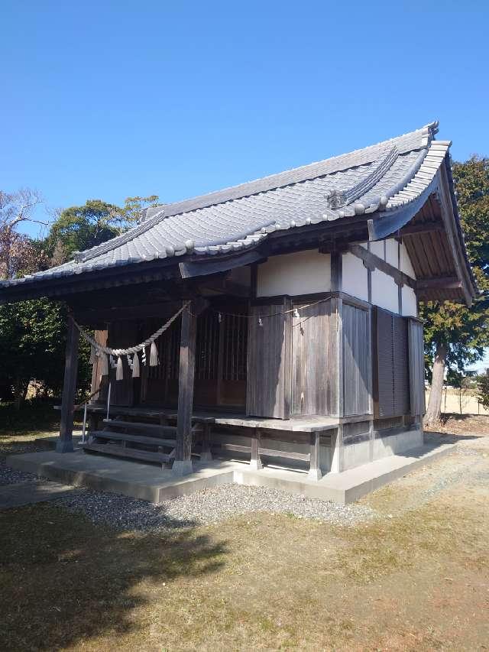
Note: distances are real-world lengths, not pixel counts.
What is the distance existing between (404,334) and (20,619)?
8.61 meters

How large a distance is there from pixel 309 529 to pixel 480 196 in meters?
18.2

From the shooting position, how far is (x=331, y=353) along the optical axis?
699 cm

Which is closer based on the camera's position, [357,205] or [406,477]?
[357,205]

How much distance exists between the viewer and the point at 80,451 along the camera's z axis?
27.3 ft

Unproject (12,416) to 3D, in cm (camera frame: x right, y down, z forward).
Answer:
(-722, 281, 1401)

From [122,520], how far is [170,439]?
2.45 metres

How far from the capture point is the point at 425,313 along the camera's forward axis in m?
17.1

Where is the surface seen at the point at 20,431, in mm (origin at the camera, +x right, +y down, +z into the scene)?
(-6196, 2913, 12422)

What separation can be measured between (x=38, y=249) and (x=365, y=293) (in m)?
17.6

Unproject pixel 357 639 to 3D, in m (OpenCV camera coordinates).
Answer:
(0.72, 1.99, 2.85)

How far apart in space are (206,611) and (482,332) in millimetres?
17297

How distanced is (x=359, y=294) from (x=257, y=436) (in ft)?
10.1

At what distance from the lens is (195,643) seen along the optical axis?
2764 millimetres

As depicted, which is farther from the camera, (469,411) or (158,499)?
(469,411)

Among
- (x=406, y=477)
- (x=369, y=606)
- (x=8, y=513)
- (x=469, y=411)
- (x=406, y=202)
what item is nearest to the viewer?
(x=369, y=606)

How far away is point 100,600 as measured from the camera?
3.23 meters

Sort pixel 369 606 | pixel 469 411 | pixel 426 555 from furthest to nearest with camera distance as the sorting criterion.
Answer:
pixel 469 411 > pixel 426 555 > pixel 369 606

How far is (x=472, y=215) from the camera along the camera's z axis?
58.3ft

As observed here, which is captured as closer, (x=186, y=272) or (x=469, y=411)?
(x=186, y=272)

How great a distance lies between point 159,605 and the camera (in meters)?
3.18

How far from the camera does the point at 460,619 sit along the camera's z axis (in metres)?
3.14

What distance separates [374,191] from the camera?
7457 mm
